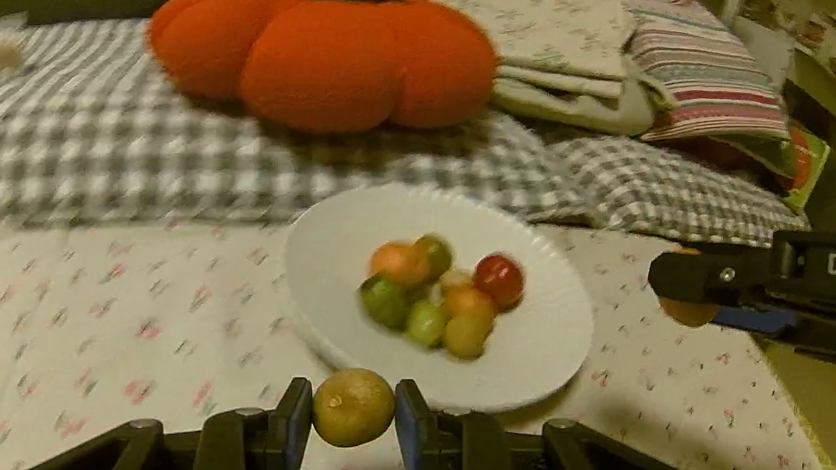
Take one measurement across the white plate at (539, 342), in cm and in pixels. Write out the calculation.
Physical size ≈ 20.7 cm
Edge pixels: (287, 237), (586, 355)
Size in pixels = sqrt((586 - 287)^2 + (355 - 237)^2) = 321 px
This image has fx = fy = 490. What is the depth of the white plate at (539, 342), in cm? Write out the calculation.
Depth = focal length * physical size / size in pixels = 490 * 20.7 / 321 = 31.6 cm
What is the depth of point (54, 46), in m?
0.562
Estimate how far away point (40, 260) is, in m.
0.320
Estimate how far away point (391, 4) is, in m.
0.414
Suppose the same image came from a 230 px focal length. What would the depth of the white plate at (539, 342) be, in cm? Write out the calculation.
Depth = focal length * physical size / size in pixels = 230 * 20.7 / 321 = 14.8 cm
